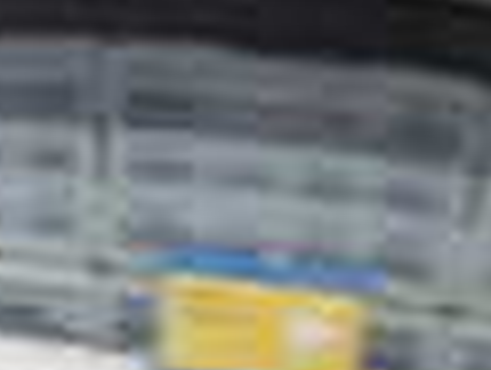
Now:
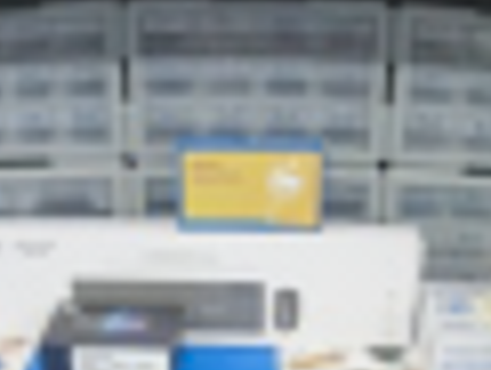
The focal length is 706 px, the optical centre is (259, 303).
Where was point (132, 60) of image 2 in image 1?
[113, 127]
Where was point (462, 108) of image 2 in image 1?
out of view
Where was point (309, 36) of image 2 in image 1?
[368, 119]
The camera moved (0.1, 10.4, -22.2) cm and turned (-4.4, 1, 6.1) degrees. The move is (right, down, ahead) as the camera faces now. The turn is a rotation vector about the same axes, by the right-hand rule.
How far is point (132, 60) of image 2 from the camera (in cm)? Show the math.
Same point in image 1: (113, 127)
Lens distortion: too large to triangulate
Estimated depth ≈ 73.9 cm
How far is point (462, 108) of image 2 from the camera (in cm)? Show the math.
Same point in image 1: out of view, so can't triangulate
Estimated depth ≈ 75.4 cm
